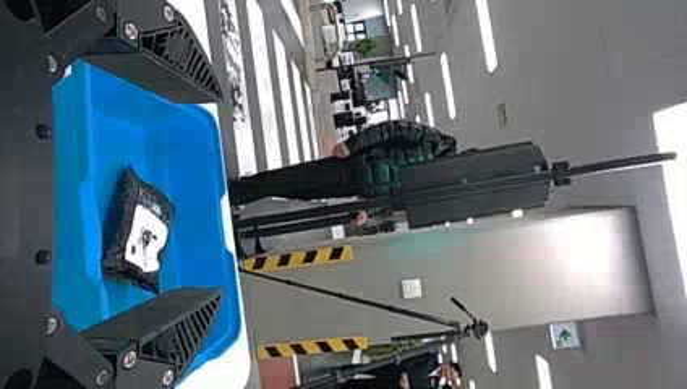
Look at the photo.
Please determine whether the point at (x=435, y=67) is closer to the camera than the point at (x=616, y=286). Write 1 for yes and 0 for no.
0
Please tell me whether the point at (x=512, y=73) or the point at (x=551, y=21) is farther from the camera. Use a full sentence.
Depth comparison of the point at (x=512, y=73) and the point at (x=551, y=21): the farther is the point at (x=512, y=73).
The point at (x=501, y=162) — depth? Use a full sentence.
The point at (x=501, y=162) has a depth from the camera of 5.8 ft.
